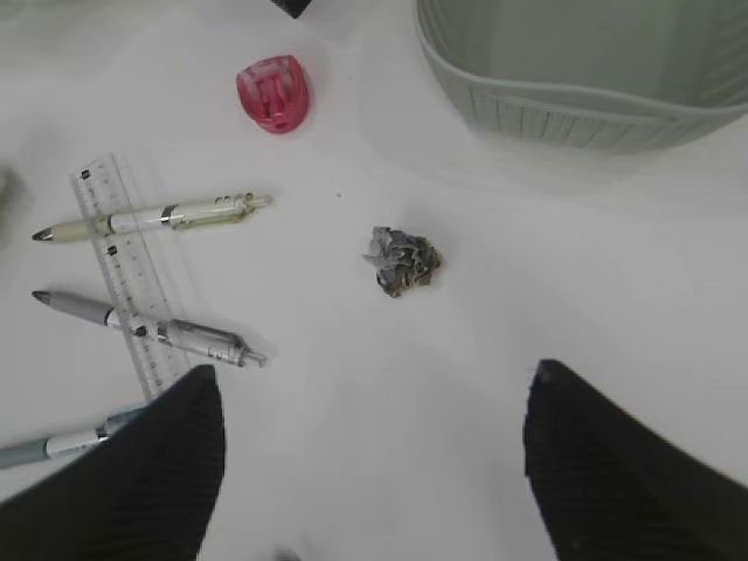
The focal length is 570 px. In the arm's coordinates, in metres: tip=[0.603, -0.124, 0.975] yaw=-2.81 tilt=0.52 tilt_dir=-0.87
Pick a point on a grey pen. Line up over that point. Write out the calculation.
Grey pen: at (61, 444)
Going straight down, the gripper lands at: (435, 324)
Gap right in the picture ≈ -0.211 m
Gap up in the picture ≈ -0.066 m
Picture right, in the arm's axes = (cos(yaw), sin(yaw)) = (cos(-2.81), sin(-2.81)) = (-0.946, -0.326)
Picture up, in the arm's axes = (-sin(yaw), cos(yaw)) = (0.326, -0.946)
Move = gap right × picture right + gap up × picture up = -0.211 × (-0.946, -0.326) + (-0.066) × (0.326, -0.946) = (0.178, 0.131) m
Target = tip + move = (0.603, -0.124) + (0.178, 0.131) = (0.781, 0.007) m
Length of the move = √(0.178² + 0.131²) = 0.221 m
Lined up before moving (within 0.02 m)? 0.221 ≥ 0.02, so no
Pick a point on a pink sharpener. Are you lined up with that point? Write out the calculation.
Pink sharpener: at (274, 92)
Going straight down, the gripper lands at: (435, 324)
Gap right in the picture ≈ -0.089 m
Gap up in the picture ≈ 0.130 m
Picture right, in the arm's axes = (cos(yaw), sin(yaw)) = (cos(-2.81), sin(-2.81)) = (-0.946, -0.326)
Picture up, in the arm's axes = (-sin(yaw), cos(yaw)) = (0.326, -0.946)
Move = gap right × picture right + gap up × picture up = -0.089 × (-0.946, -0.326) + 0.130 × (0.326, -0.946) = (0.127, -0.094) m
Target = tip + move = (0.603, -0.124) + (0.127, -0.094) = (0.730, -0.218) m
Length of the move = √(0.127² + (-0.094)²) = 0.158 m
Lined up (within 0.02 m)? 0.158 ≥ 0.02, so no
